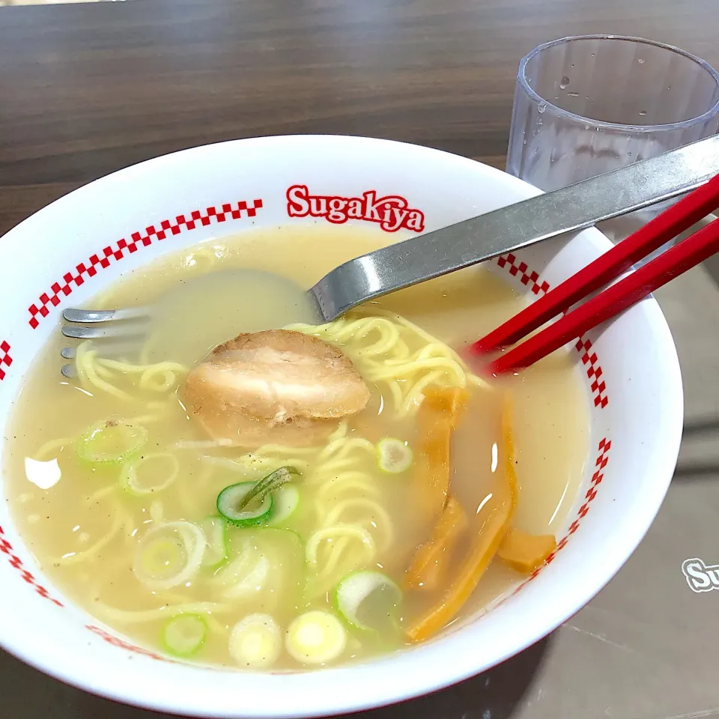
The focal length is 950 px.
From the camera, how far is pixel <499, 444>? In centimeters, please. -> 25.6 centimetres
Tell me how far into the scene the chashu pork slice sits, measured from the camera. In centimeters, please. -> 26.7 centimetres
What is the true 3D distance from the chashu pork slice at <275, 389> to the sliced scallion ring at <169, 554>? In centimeters, please. -> 5.6 centimetres
Can you tell how much farther the camera is from pixel <619, 92> than from pixel <80, 392>? In centimeters, please. -> 7.6 centimetres
Determine whether the sliced scallion ring at <169, 554> is positioned at a distance of less than 10 centimetres from the camera. Return a boolean. -> false
Is the separation between pixel <222, 497> and the camera under 33 centimetres? Return a boolean. -> true
how far is pixel <80, 392> from pixel <619, 92> in real life
In centimeters, please. -> 21.6 centimetres
